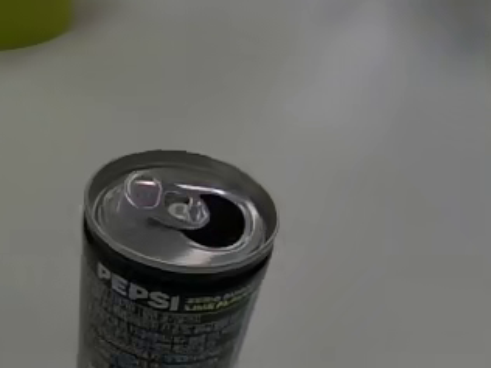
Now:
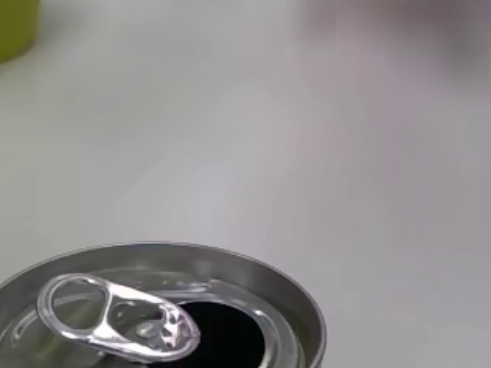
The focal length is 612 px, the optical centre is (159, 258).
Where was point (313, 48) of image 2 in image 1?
[330, 31]
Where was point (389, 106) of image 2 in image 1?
[398, 78]
